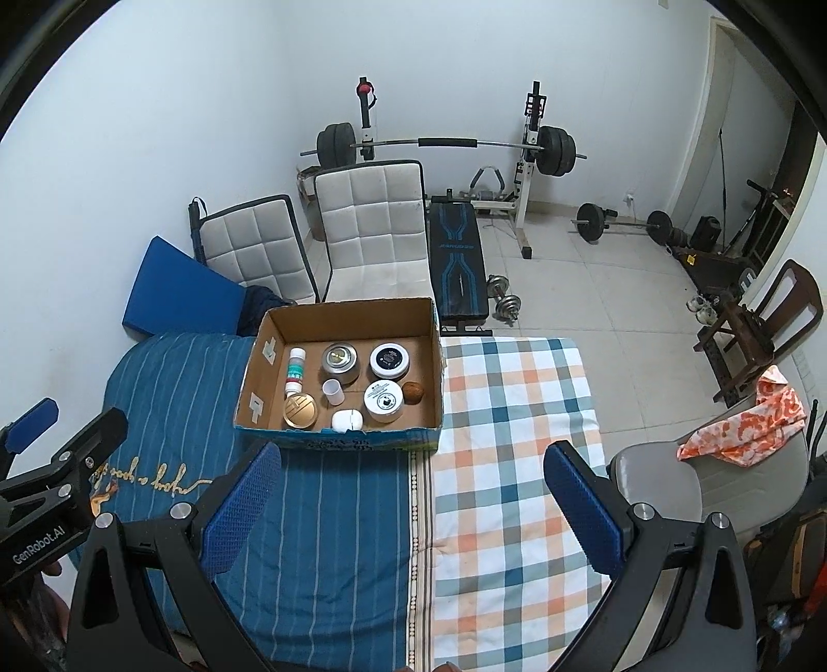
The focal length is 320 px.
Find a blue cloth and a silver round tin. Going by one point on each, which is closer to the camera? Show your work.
Blue cloth: pixel (317, 584), depth ≈ 37.7 cm
Silver round tin: pixel (340, 360), depth ≈ 54.9 cm
Compare the depths: 37.7 < 54.9
Closer: blue cloth
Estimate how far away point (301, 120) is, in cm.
156.0
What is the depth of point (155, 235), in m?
0.67
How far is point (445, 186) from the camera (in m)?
1.93
